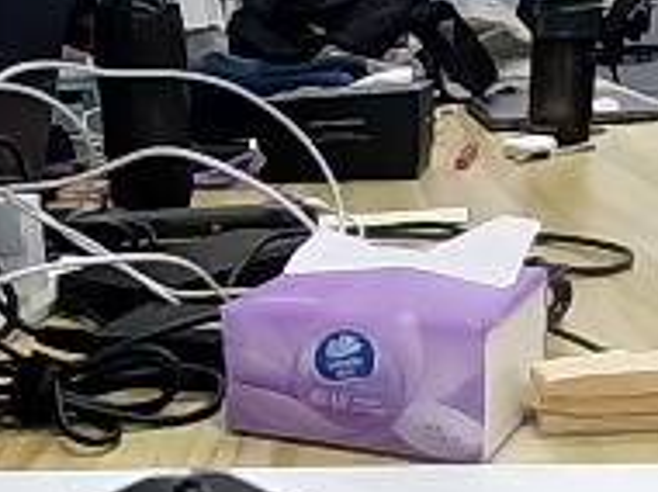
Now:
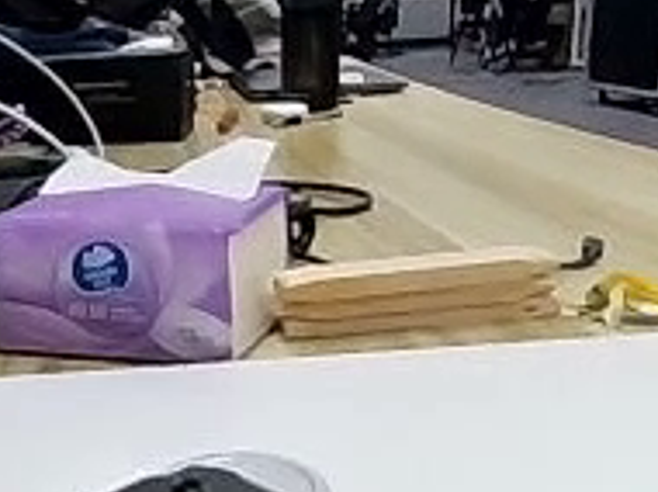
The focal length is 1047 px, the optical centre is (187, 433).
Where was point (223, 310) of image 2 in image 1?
[475, 408]
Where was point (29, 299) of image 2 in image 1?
[269, 384]
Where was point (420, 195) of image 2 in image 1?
out of view
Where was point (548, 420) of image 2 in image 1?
out of view
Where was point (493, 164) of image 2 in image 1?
out of view
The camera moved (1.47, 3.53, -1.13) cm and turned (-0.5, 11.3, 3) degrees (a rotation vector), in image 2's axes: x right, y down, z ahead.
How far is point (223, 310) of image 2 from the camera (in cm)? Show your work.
Match in image 1: (475, 408)
Lens distortion: small
Corrected for the turn = (475, 408) rotated by (0.5, -11.3, -3) degrees = (260, 391)
Shift in y = 391 - 310 = 81 px
Pixels from centre = 391 - 433 = -42 px
Depth = (focal length * move down - pixels from centre * move ahead) / shift = (1047 * 3.53 - (-42) * (-1.13)) / 81 = (3695.91 - 47.46) / 81 = 3648.45 / 81 = 45.0 cm
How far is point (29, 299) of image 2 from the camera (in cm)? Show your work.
Match in image 1: (269, 384)
Lens distortion: small
Corrected for the turn = (269, 384) rotated by (0.5, -11.3, -3) degrees = (59, 376)
Shift in y = 376 - 299 = 77 px
Pixels from centre = 376 - 433 = -57 px
Depth = (focal length * move down - pixels from centre * move ahead) / shift = (1047 * 3.53 - (-57) * (-1.13)) / 77 = (3695.91 - 64.41) / 77 = 3631.5 / 77 = 47.2 cm
